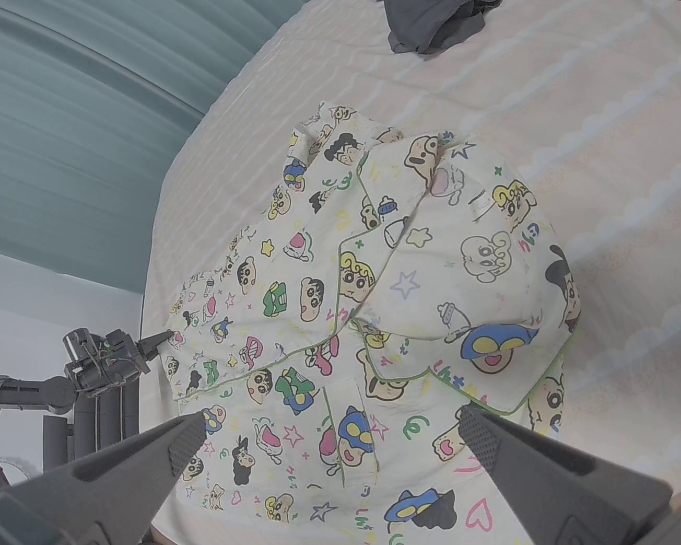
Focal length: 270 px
Input: Can you tell how far the spot at pixel 482,416 is from the camera?
A: 2 inches
B: 3 inches
Output: B
Input: From the camera, how far is the spot at pixel 548,329?
A: 4 inches
B: 5 inches
C: 2 inches
D: 3 inches
Output: B
Input: How much distance lies between the spot at pixel 482,416 and the spot at pixel 257,153, point to point?
A: 86 inches
B: 22 inches
C: 44 inches
Output: B
Input: Length of the straight line joining the spot at pixel 520,169 and the spot at pixel 107,301?
A: 39 inches
B: 103 inches
C: 64 inches
Output: B
